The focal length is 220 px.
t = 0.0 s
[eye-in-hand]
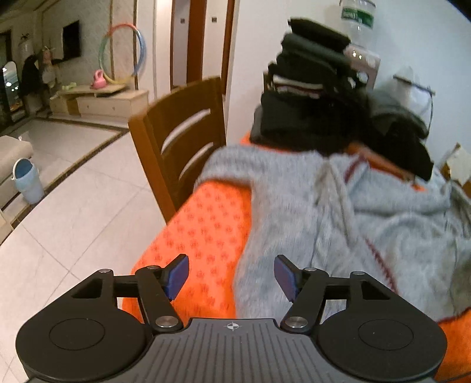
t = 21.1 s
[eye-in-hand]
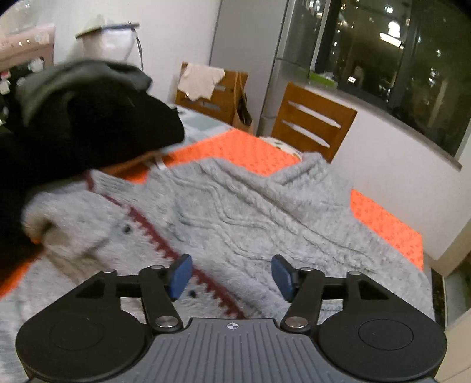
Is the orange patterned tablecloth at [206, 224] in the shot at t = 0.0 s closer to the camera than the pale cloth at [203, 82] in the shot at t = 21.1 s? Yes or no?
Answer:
yes
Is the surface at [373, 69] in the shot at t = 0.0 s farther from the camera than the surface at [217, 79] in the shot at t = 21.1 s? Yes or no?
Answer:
no
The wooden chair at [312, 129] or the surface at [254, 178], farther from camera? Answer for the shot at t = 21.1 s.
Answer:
wooden chair at [312, 129]
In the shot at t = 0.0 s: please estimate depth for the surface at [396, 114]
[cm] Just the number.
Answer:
38.5
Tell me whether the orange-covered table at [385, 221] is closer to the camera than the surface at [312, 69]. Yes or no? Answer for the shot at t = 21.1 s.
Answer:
yes
